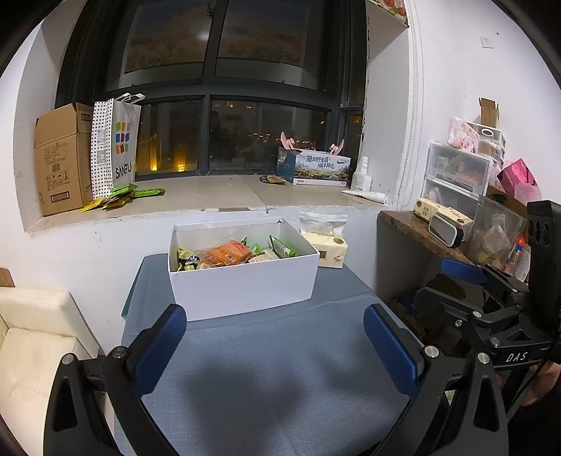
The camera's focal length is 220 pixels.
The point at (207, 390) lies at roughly 10 inches from the camera.
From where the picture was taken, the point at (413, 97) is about 23 inches away.
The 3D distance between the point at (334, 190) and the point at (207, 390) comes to 35 inches.
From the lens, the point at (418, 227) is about 26 inches away.
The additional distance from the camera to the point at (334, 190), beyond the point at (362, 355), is 24 inches.
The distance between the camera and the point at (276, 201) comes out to 27 inches.
